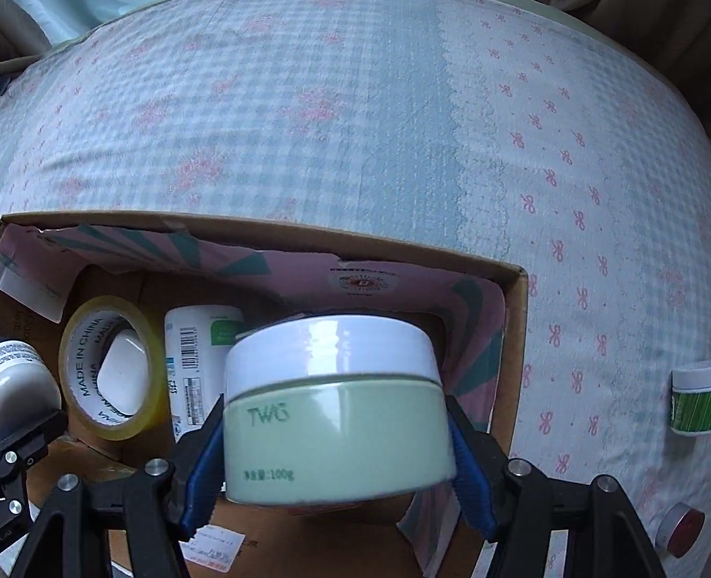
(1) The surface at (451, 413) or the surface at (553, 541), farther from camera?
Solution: The surface at (553, 541), it's more distant.
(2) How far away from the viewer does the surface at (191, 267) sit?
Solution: The surface at (191, 267) sits about 6.9 inches away.
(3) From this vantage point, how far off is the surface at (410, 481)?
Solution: 2.6 inches from the camera.
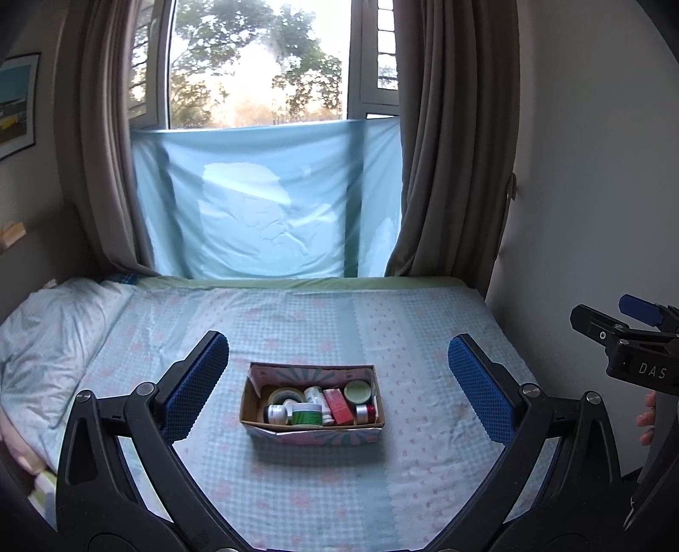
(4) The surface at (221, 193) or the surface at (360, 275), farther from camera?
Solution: The surface at (360, 275), it's more distant.
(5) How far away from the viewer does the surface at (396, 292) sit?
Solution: The surface at (396, 292) sits about 39.5 inches away.
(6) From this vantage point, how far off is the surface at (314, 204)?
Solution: 46.3 inches from the camera.
